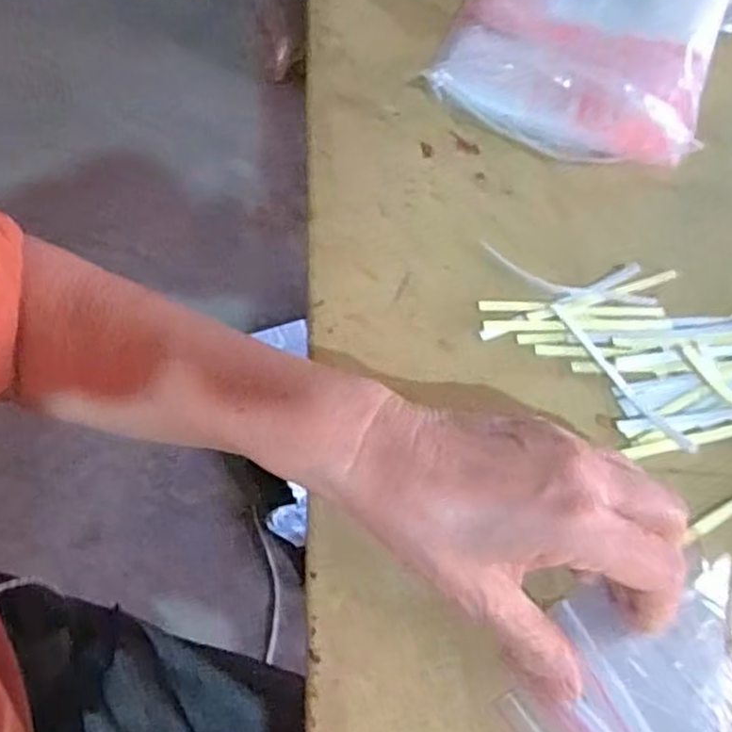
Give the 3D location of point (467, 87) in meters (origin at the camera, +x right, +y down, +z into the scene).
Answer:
(0.063, -0.178, 0.474)

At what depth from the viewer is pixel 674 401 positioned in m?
0.38

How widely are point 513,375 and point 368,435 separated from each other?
0.13 meters

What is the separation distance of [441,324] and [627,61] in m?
0.23

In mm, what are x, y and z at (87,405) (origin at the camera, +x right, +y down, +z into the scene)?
(-131, 19, 320)

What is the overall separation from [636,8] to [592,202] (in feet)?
0.50

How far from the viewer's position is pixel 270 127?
1.50 m

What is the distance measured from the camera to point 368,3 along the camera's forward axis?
537 mm

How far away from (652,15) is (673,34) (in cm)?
1.9

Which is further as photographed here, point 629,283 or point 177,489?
point 177,489

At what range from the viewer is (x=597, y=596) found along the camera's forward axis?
315 millimetres

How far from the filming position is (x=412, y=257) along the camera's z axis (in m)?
0.41

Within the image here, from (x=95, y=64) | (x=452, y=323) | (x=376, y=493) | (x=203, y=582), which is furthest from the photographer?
(x=95, y=64)

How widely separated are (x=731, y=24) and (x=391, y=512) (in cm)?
47.6

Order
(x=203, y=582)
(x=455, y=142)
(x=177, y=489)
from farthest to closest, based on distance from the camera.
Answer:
(x=177, y=489)
(x=203, y=582)
(x=455, y=142)

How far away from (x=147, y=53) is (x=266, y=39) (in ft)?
1.04

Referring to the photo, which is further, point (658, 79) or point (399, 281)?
point (658, 79)

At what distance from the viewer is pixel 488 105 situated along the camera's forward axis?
0.47 metres

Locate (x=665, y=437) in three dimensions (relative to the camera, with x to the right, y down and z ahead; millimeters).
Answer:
(143, 35, 362)

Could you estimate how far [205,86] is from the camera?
62.85 inches

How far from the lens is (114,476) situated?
42.15 inches

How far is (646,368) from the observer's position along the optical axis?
38.2 centimetres

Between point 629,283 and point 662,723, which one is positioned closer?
point 662,723
